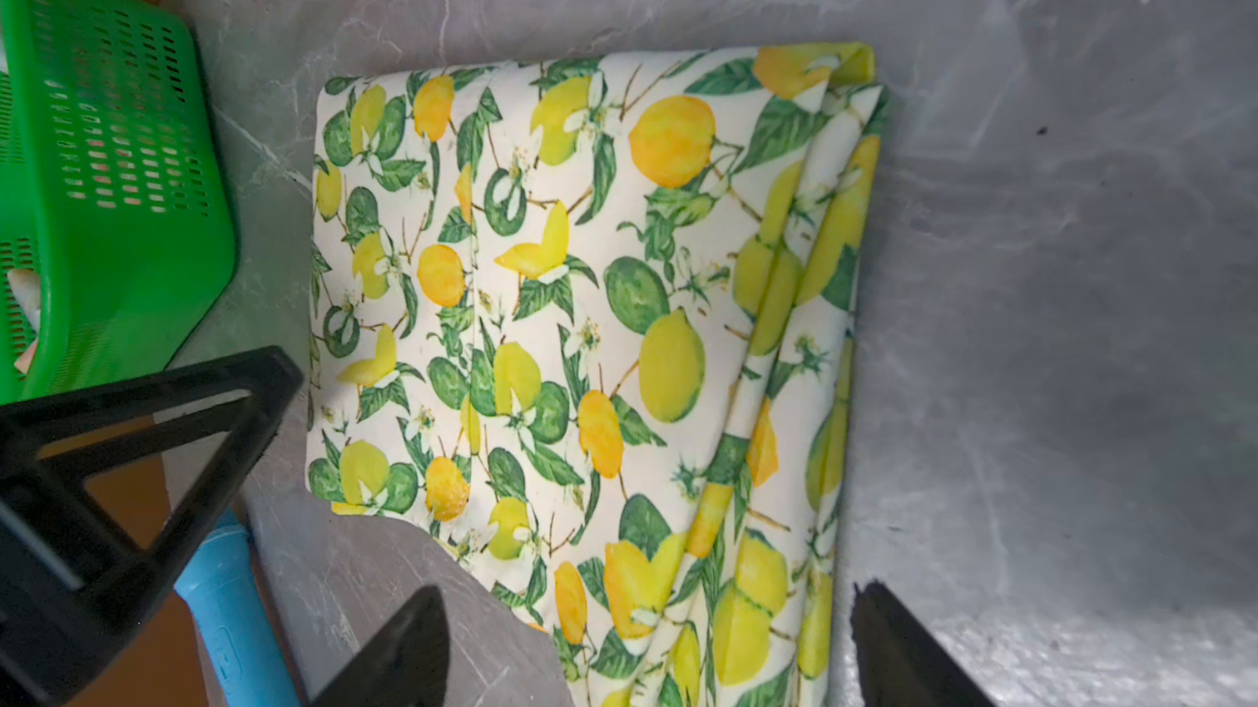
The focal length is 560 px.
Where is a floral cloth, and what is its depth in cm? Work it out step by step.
Location: (588, 231)
Edge pixels: (573, 700), (602, 57)
Span in the image = √((602 − 573)² + (700 − 57)²) = 644 px
Physical span ≈ 17.5 cm
Depth = focal length × physical span / span in the image = 560 × 17.5 / 644 = 15.2 cm
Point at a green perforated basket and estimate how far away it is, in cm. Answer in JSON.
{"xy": [89, 145], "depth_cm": 32.5}
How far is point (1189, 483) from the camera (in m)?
0.105
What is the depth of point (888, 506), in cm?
13.9
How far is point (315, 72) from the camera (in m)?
0.304
